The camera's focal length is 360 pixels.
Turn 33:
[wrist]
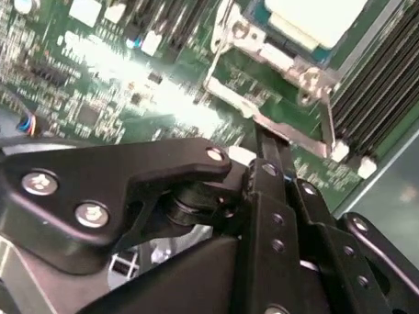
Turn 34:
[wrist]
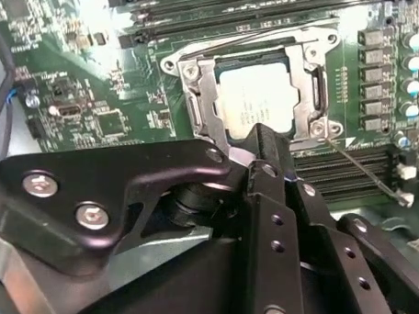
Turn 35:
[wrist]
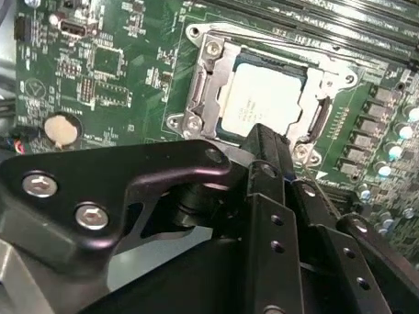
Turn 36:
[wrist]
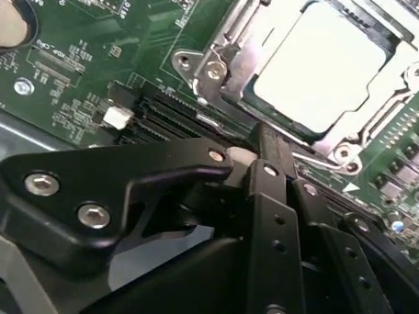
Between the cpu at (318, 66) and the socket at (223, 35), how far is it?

4 cm

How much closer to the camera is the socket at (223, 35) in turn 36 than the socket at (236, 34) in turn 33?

4 cm

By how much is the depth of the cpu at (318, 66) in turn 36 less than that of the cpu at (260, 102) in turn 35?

7 cm

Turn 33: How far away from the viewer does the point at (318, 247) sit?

9 cm

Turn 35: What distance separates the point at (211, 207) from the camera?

11 cm

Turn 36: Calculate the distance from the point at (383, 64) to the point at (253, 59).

5 cm

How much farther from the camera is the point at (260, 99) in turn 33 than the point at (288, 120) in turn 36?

5 cm

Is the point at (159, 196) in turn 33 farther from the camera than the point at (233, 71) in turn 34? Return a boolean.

False

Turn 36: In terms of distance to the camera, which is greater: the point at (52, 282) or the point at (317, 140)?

The point at (317, 140)

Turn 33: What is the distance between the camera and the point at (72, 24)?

20 cm

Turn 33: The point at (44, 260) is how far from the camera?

7 cm

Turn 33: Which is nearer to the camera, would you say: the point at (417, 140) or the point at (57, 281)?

The point at (57, 281)

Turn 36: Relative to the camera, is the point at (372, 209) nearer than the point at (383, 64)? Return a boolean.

False

